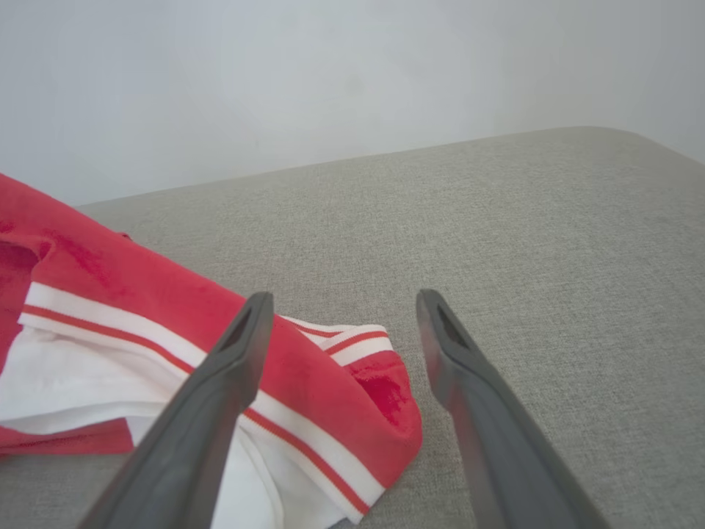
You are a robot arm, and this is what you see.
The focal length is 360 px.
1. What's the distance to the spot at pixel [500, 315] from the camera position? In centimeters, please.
18.6 cm
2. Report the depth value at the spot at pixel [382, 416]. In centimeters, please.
13.7 cm
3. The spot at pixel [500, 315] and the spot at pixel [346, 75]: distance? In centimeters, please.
46.9 cm
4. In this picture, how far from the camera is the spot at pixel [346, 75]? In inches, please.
21.1 in
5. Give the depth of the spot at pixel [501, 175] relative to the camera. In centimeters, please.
31.6 cm
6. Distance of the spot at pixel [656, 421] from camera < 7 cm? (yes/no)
no
